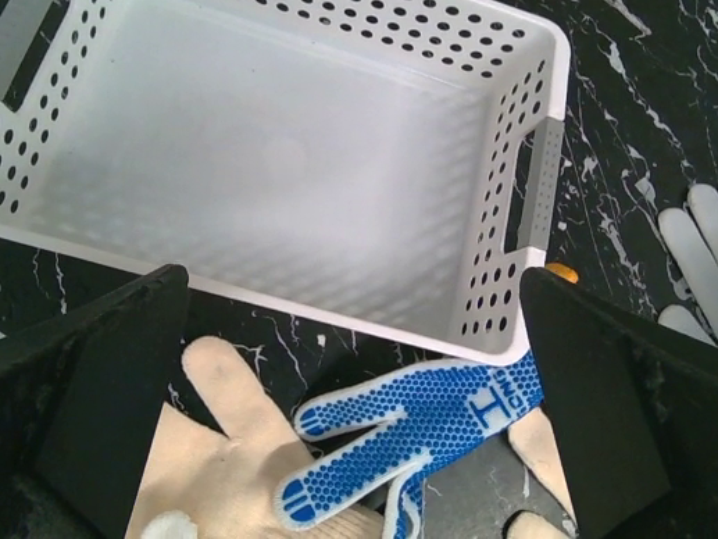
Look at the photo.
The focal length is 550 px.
With respect to the gripper tips, the lateral displacement of the storage basket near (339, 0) is 0.5 in left.
Looking down the gripper's axis, the fingertips are behind the storage basket by 9.6 in.
